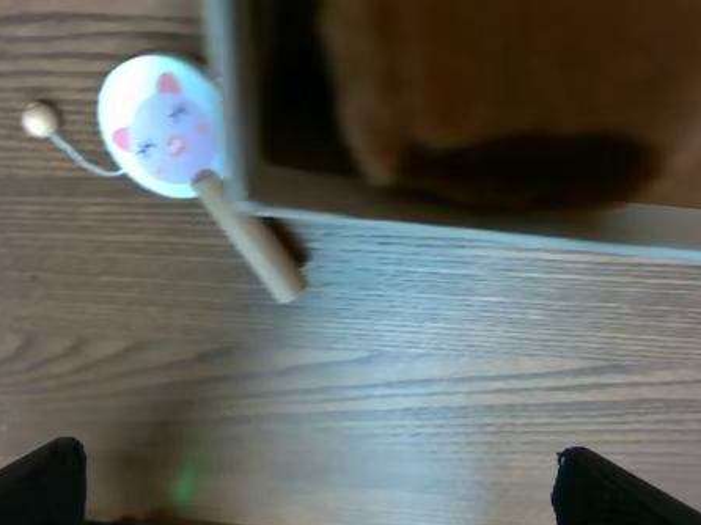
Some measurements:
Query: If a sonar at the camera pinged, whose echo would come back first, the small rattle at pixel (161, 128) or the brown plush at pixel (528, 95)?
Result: the brown plush
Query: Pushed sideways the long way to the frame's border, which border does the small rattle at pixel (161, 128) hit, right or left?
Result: right
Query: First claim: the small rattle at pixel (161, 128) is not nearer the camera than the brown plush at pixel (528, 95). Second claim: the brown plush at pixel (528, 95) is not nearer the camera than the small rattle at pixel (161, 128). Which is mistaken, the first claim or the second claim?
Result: the second claim
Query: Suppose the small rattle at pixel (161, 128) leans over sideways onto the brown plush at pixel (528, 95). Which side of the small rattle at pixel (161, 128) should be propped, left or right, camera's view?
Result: right
